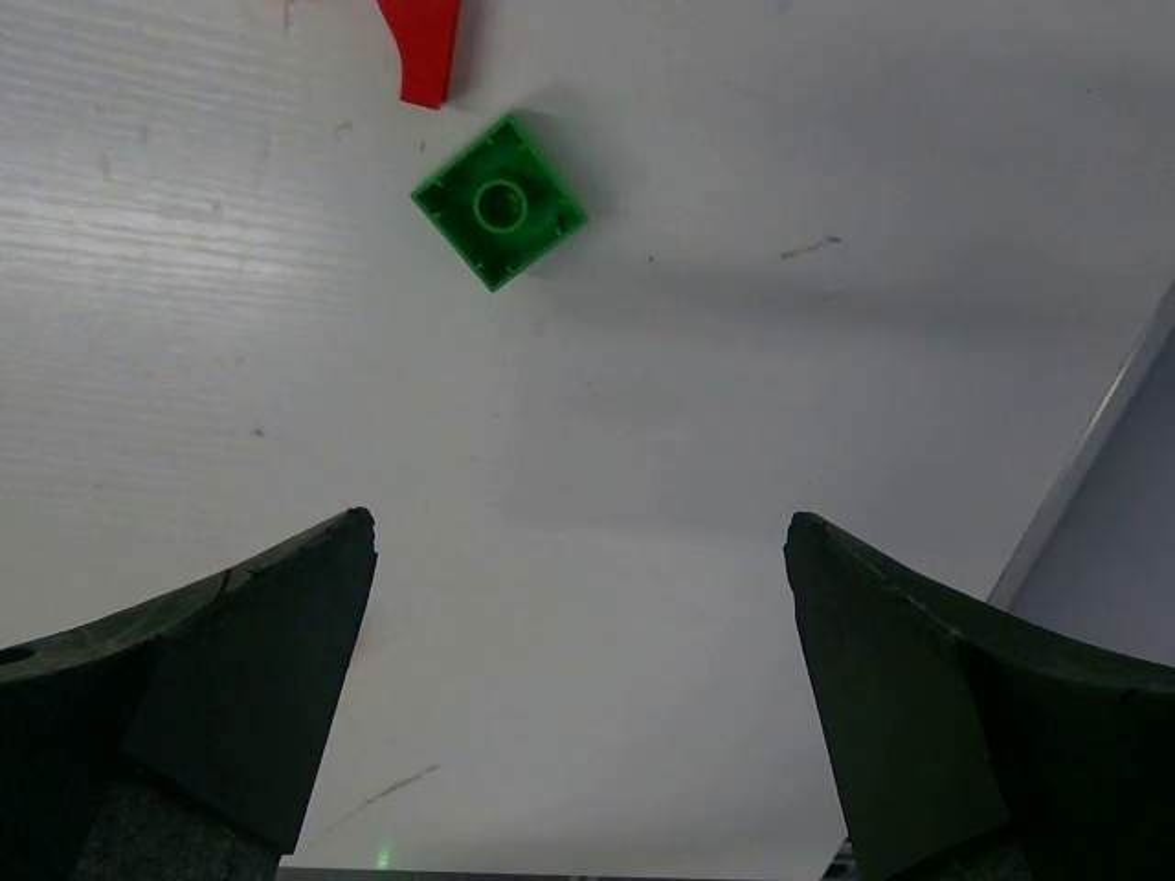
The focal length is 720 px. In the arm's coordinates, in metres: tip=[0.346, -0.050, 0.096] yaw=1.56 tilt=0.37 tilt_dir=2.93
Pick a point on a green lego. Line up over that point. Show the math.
Green lego: pixel (500, 202)
Spot straight below the gripper: (566, 359)
Offset right in the picture ≈ -0.016 m
Offset up in the picture ≈ 0.052 m
Picture right, in the arm's axes = (cos(yaw), sin(yaw)) = (cos(1.56), sin(1.56)) = (0.011, 1.000)
Picture up, in the arm's axes = (-sin(yaw), cos(yaw)) = (-1.000, 0.011)
Move = offset right · picture right + offset up · picture up = -0.016 · (0.011, 1.000) + 0.052 · (-1.000, 0.011) = (-0.052, -0.015) m
New position = tip + move = (0.346, -0.050) + (-0.052, -0.015) = (0.294, -0.065) m
Length of the move = √((-0.052)² + (-0.015)²) = 0.054 m
Lined up to begin with (within 0.02 m)? 0.054 ≥ 0.02, so no
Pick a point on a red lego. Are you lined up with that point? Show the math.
Red lego: pixel (423, 26)
Spot straight below the gripper: (566, 359)
Offset right in the picture ≈ -0.031 m
Offset up in the picture ≈ 0.091 m
Picture right, in the arm's axes = (cos(yaw), sin(yaw)) = (cos(1.56), sin(1.56)) = (0.011, 1.000)
Picture up, in the arm's axes = (-sin(yaw), cos(yaw)) = (-1.000, 0.011)
Move = offset right · picture right + offset up · picture up = -0.031 · (0.011, 1.000) + 0.091 · (-1.000, 0.011) = (-0.091, -0.030) m
New position = tip + move = (0.346, -0.050) + (-0.091, -0.030) = (0.255, -0.080) m
Length of the move = √((-0.091)² + (-0.030)²) = 0.096 m
Lined up (within 0.02 m)? 0.096 ≥ 0.02, so no
